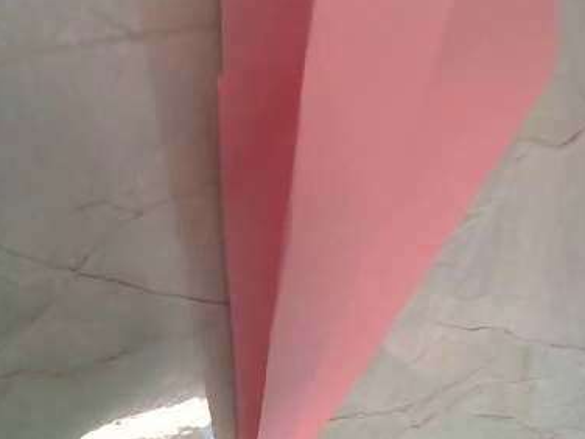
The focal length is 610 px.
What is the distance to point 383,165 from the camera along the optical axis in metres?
0.13

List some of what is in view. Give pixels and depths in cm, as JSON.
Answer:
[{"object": "paper plane", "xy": [386, 103], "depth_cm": 13.2}]

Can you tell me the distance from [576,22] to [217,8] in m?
0.11

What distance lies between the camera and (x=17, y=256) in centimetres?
9.5

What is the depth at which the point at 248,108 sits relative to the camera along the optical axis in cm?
11.3

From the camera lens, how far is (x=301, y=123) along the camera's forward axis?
12.0cm

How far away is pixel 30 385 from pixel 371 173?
0.256 feet

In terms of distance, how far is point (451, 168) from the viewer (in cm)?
14.6

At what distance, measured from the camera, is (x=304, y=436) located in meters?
0.13

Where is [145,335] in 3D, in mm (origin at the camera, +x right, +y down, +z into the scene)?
(-26, 21, 108)

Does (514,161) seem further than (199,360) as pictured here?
Yes

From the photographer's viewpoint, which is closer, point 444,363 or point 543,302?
point 444,363

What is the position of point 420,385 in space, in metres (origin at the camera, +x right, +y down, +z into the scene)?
(0.032, 0.041, 0.149)

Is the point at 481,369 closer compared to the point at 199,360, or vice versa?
the point at 199,360

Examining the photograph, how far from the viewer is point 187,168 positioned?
0.11 m

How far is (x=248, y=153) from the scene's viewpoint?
11.4 centimetres

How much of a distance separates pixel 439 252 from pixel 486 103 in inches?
1.51

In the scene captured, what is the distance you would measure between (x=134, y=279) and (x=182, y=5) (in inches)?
1.88
